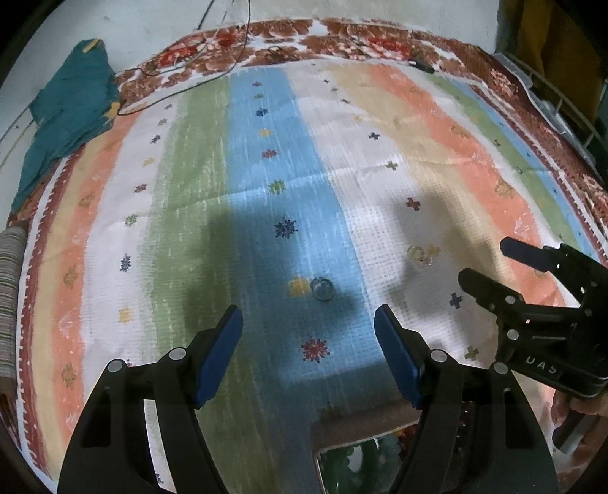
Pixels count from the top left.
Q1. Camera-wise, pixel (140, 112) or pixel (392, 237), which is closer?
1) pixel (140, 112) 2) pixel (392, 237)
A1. 2)

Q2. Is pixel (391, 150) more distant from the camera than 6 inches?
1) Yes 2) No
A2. 1)

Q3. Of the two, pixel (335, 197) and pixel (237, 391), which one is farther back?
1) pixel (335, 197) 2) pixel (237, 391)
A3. 1)

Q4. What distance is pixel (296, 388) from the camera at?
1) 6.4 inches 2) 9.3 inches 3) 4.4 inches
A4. 1)

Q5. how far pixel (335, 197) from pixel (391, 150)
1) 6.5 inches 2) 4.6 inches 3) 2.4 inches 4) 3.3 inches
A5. 2)

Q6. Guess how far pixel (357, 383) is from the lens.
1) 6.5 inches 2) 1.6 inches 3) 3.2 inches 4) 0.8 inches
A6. 1)

